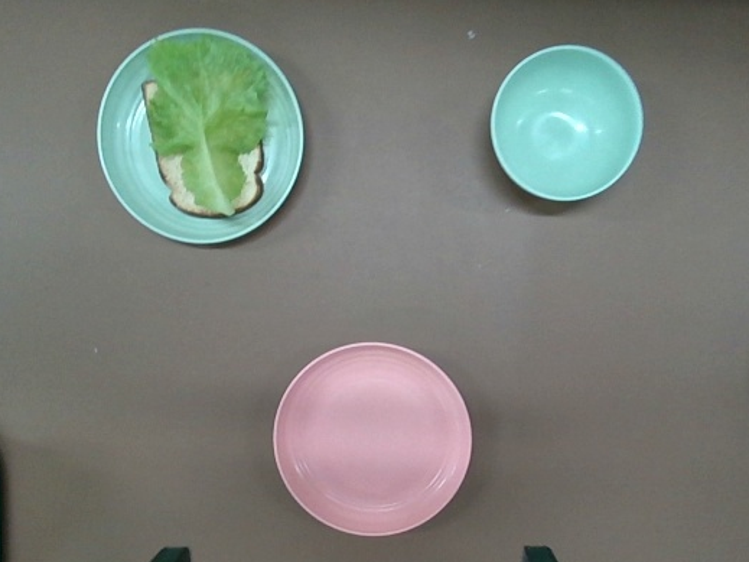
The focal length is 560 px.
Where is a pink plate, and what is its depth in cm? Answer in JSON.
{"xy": [371, 424], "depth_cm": 57.8}
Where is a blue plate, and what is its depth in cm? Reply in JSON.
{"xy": [127, 159], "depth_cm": 54.6}
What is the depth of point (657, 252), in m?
0.554
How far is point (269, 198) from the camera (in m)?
0.548
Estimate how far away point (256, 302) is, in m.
0.570
